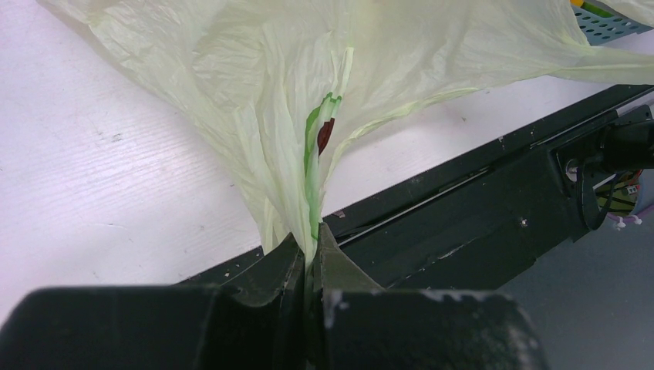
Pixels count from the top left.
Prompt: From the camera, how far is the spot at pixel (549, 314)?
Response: 43.3 cm.

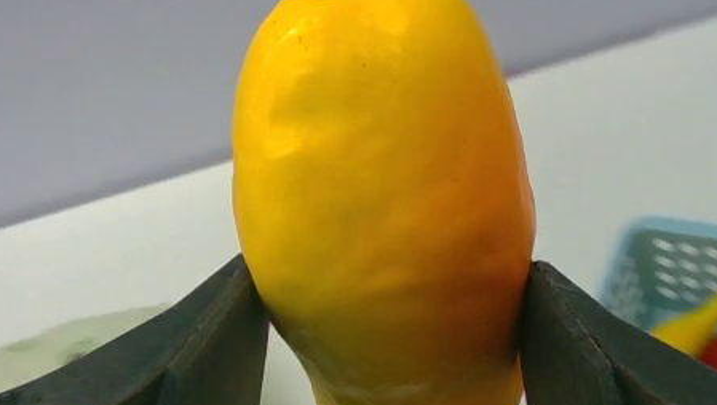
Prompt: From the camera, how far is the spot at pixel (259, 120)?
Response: 11.5 cm.

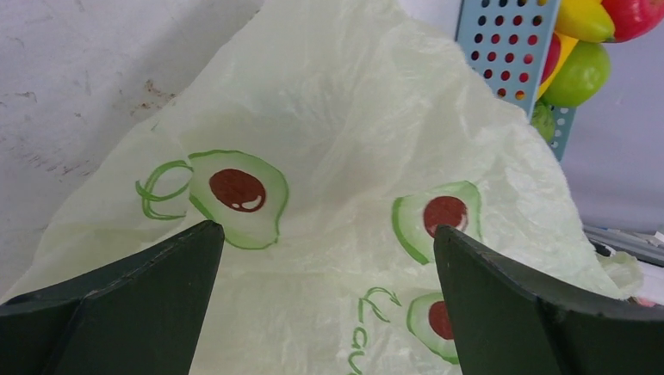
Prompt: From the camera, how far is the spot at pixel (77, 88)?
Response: 14.3 cm.

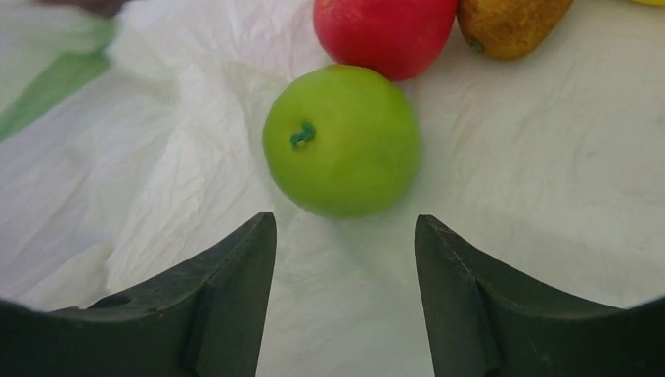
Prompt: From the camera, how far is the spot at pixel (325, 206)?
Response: 20.3 cm.

